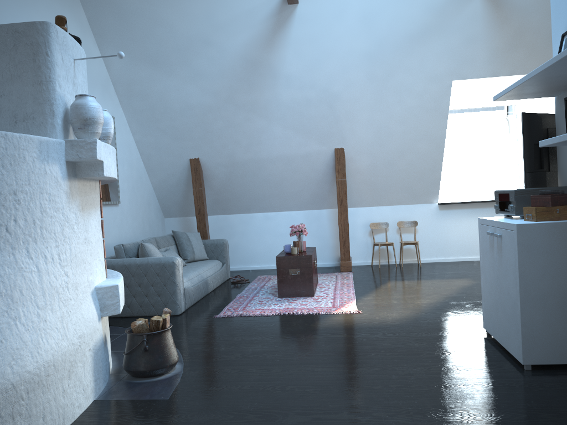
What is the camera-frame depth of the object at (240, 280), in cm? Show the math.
Edges: (230, 281), (249, 280)
Real size across the view ≈ 26.8 cm
Size in the image = sqrt((249 - 230)^2 + (281 - 280)^2) = 19 px
Focal length ≈ 490 px
Distance = focal length * real size / size in the image = 490 * 26.8 / 19 = 691.2 cm
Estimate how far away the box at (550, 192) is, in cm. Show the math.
Edges: (539, 192), (564, 191)
Real size across the view ≈ 16.8 cm
Size in the image = sqrt((564 - 539)^2 + (192 - 191)^2) = 25 px
Distance = focal length * real size / size in the image = 490 * 16.8 / 25 = 329.3 cm
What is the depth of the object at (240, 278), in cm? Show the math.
Edges: (230, 280), (248, 279)
Real size across the view ≈ 26.4 cm
Size in the image = sqrt((248 - 230)^2 + (280 - 279)^2) = 18 px
Distance = focal length * real size / size in the image = 490 * 26.4 / 18 = 718.7 cm
